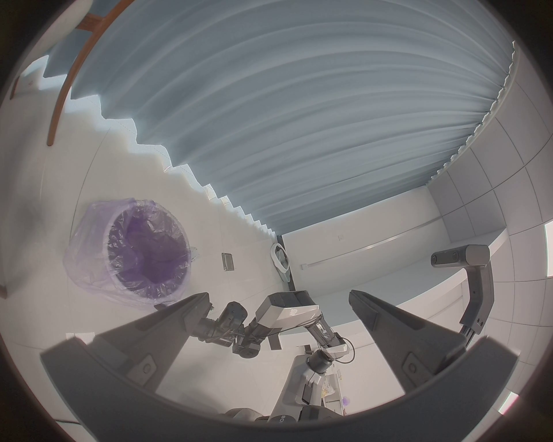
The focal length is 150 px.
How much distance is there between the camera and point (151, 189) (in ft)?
1.70

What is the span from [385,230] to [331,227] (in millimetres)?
856

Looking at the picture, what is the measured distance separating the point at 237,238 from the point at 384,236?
2084 mm

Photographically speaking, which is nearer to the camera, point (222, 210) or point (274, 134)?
point (274, 134)

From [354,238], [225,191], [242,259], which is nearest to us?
[225,191]

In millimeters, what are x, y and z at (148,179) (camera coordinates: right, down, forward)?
(-550, -178, 508)

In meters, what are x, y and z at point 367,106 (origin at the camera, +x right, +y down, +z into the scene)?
(0.471, -0.597, 0.576)

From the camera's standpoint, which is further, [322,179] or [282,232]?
[282,232]

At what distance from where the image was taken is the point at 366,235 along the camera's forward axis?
2028 millimetres

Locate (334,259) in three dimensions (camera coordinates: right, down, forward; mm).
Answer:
(861, 561, 2104)

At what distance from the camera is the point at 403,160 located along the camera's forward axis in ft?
3.48

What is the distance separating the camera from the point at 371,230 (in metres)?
2.02

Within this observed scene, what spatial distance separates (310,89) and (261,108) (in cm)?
22.1

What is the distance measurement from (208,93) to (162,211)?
1.319 feet

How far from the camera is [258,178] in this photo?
3.075ft

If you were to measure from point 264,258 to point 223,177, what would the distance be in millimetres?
1020

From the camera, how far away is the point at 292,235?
2.33 m

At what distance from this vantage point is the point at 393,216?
1.95 metres

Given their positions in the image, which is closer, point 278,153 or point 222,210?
point 278,153

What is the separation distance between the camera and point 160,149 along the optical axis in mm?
578

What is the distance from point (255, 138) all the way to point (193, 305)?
2.548 ft

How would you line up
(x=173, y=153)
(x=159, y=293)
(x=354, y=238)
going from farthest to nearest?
1. (x=354, y=238)
2. (x=173, y=153)
3. (x=159, y=293)

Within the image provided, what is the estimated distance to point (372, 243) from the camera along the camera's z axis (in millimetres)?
1985
